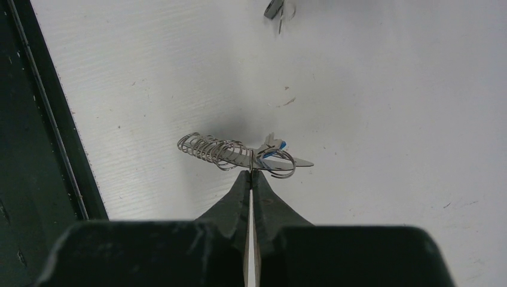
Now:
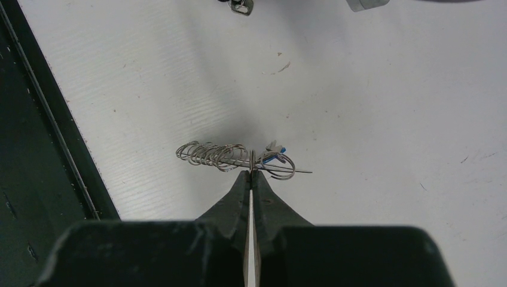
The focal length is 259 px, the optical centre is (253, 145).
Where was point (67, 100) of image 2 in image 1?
[73, 111]
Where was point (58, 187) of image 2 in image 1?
[55, 195]
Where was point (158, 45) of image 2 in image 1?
[168, 67]
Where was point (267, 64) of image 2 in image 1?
[273, 96]
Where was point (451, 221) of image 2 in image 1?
hidden
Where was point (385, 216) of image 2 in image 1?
hidden
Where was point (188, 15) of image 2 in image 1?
[201, 40]
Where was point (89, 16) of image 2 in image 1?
[103, 30]
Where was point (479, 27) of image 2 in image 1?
[475, 83]
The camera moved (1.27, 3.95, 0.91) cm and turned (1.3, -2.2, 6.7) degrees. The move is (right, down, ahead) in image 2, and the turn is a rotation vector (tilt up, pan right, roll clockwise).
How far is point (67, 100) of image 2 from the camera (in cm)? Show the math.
In image 1: (73, 111)
Lens distortion: small
Corrected for the turn = (73, 111) rotated by (-1.3, 2.2, -6.7) degrees = (85, 138)
Disparity in y = 138 - 100 = 38 px
Pixels from centre = 138 - 145 = -7 px
Depth = (focal length · move down - pixels from centre · move ahead) / disparity = (259 · 3.95 - (-7) · 0.91) / 38 = (1023.05 - (-6.37)) / 38 = 1029.42 / 38 = 27.1 cm
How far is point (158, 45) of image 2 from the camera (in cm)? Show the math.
In image 1: (168, 67)
Lens distortion: small
Corrected for the turn = (168, 67) rotated by (-1.3, 2.2, -6.7) degrees = (171, 84)
Disparity in y = 84 - 45 = 39 px
Pixels from centre = 84 - 145 = -61 px
Depth = (focal length · move down - pixels from centre · move ahead) / disparity = (259 · 3.95 - (-61) · 0.91) / 39 = (1023.05 - (-55.51)) / 39 = 1078.56 / 39 = 27.7 cm
